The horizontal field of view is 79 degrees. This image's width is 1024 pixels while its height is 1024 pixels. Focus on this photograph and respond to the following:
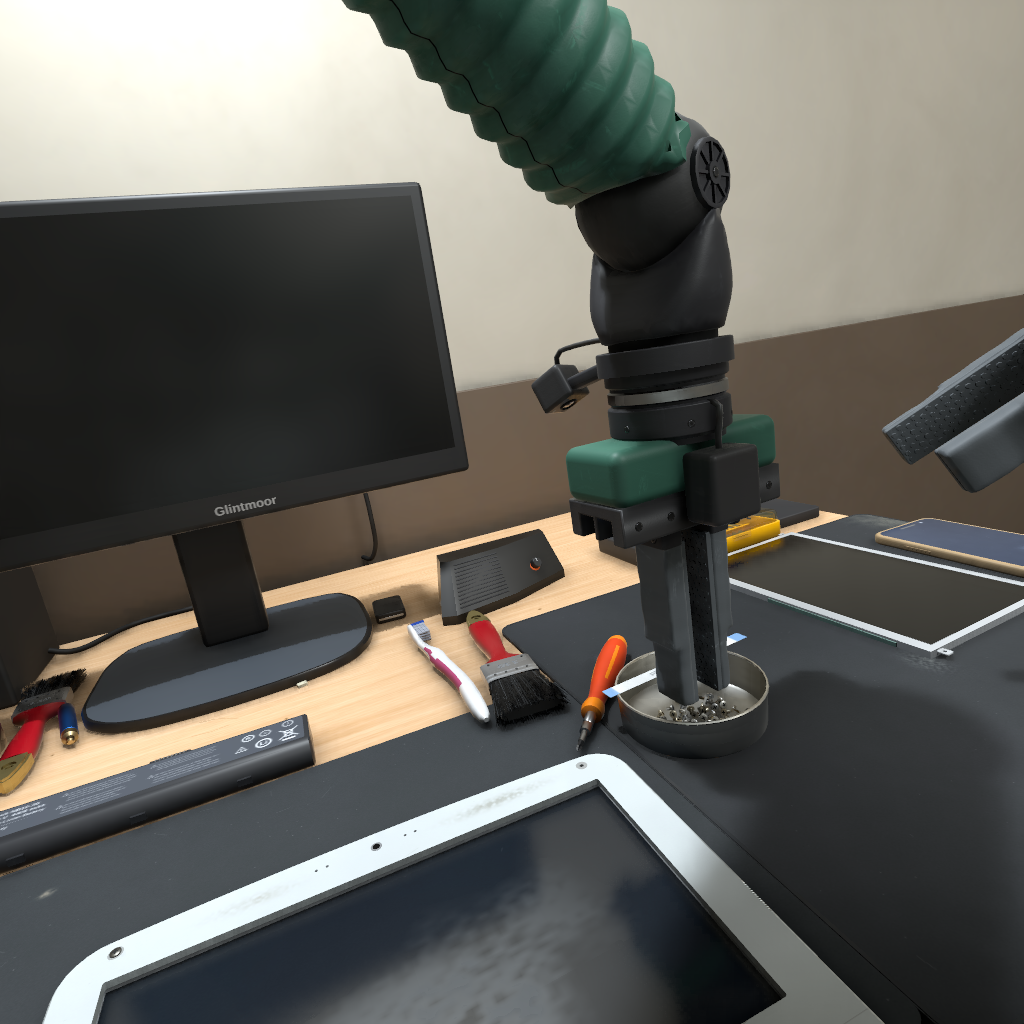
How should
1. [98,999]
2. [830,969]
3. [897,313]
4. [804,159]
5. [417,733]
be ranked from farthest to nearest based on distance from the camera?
[897,313], [804,159], [417,733], [98,999], [830,969]

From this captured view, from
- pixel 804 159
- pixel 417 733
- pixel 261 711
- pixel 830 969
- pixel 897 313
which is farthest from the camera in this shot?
pixel 897 313

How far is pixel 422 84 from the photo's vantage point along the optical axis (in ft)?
2.594

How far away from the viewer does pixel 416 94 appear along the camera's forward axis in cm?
79.0

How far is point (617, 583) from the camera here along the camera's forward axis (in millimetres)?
622

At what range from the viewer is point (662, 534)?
1.027 ft

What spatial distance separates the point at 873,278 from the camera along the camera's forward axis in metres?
1.143

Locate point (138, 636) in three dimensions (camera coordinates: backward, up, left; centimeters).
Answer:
(-68.8, -13.7, 41.2)

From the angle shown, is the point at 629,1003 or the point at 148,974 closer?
the point at 629,1003

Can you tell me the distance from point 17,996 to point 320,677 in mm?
269

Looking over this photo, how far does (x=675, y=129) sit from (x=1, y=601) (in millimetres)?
668

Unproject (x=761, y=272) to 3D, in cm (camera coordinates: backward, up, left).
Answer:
(-104.2, 40.1, -41.7)

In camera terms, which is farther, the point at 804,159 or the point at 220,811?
the point at 804,159

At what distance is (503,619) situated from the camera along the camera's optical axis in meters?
0.578

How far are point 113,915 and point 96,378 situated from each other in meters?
0.359

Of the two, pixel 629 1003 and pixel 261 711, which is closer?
pixel 629 1003

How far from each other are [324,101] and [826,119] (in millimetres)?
824

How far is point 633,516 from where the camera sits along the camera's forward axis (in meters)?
0.303

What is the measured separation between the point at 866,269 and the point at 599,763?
1.153 metres

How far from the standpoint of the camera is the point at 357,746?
412 mm

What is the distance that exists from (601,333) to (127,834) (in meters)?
0.385

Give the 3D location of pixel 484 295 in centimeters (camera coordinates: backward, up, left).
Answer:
(-86.5, 30.1, 3.8)

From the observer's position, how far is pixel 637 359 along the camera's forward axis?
29.9 centimetres
